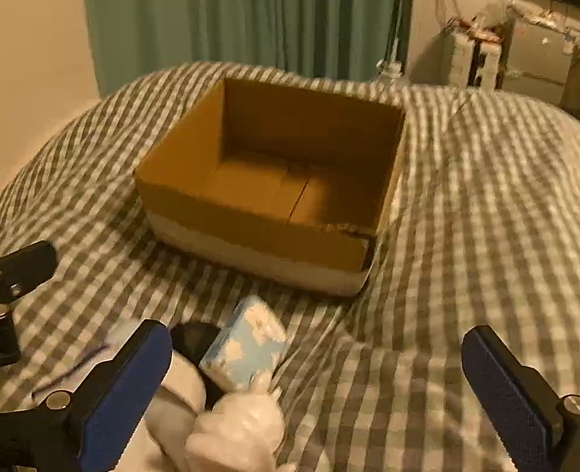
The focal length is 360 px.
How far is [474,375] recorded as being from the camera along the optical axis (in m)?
0.09

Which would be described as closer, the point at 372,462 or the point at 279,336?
the point at 372,462

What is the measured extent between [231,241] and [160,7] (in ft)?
4.01

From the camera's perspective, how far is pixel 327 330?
31.0cm

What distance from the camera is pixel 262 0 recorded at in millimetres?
1929

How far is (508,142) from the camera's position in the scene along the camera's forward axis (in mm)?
389

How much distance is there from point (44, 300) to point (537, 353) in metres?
0.35

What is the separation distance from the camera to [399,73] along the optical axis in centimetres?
164.3

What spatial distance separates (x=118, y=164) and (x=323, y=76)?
7.208 feet

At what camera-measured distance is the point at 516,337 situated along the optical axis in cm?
17.0

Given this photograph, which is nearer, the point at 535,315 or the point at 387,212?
the point at 535,315

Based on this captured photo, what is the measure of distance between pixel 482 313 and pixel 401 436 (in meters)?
0.09

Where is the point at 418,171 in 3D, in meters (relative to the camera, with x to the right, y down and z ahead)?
(0.160, -0.079, 0.427)

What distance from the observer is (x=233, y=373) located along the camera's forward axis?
0.24 meters

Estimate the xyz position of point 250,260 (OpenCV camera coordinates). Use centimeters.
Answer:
(-3.6, 2.2, 32.4)

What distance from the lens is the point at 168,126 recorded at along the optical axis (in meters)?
0.47

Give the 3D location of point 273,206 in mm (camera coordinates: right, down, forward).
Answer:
(-19, -34, 418)

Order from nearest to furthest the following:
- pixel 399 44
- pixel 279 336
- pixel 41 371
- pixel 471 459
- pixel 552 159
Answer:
pixel 471 459
pixel 41 371
pixel 279 336
pixel 552 159
pixel 399 44

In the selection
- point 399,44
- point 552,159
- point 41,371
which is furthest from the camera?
point 399,44

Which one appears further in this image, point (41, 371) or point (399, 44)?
point (399, 44)

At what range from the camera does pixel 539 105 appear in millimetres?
432

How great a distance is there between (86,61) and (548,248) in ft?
3.48

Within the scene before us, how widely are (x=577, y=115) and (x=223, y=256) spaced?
6.410 ft
